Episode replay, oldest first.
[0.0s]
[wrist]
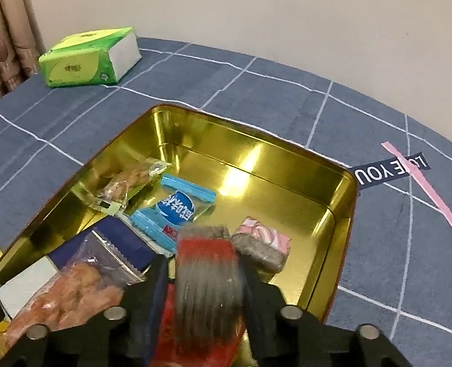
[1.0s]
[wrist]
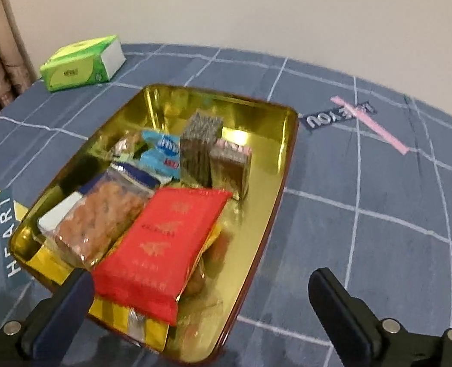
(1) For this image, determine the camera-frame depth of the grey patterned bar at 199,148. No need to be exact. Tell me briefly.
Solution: Depth: 211 mm.
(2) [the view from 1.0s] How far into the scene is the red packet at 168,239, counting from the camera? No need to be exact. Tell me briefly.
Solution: Somewhere near 154 mm.
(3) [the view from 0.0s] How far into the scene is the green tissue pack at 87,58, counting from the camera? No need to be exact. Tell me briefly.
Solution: About 297 mm.
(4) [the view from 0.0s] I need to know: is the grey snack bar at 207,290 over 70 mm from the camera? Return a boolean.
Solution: true
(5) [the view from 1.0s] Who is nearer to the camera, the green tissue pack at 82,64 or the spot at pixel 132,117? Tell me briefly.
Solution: Should be the spot at pixel 132,117.
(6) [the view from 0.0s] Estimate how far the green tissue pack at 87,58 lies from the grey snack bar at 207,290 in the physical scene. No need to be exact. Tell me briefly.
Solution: I'd say 349 mm.
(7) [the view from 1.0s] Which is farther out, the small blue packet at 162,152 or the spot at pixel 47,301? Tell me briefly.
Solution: Probably the small blue packet at 162,152.
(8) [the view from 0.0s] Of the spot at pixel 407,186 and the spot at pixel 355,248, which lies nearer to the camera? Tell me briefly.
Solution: Should be the spot at pixel 355,248.
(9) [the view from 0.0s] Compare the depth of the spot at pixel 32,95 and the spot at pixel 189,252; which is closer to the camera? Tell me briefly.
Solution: The spot at pixel 189,252 is closest.
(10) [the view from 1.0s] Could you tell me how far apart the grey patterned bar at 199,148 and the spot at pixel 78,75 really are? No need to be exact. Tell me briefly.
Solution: Best guess: 326 mm.
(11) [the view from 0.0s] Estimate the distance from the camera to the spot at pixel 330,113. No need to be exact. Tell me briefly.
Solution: I'd estimate 305 mm.
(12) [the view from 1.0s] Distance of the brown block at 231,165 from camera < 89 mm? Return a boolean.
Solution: false
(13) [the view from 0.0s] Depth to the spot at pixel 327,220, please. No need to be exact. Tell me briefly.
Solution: 204 mm, roughly.
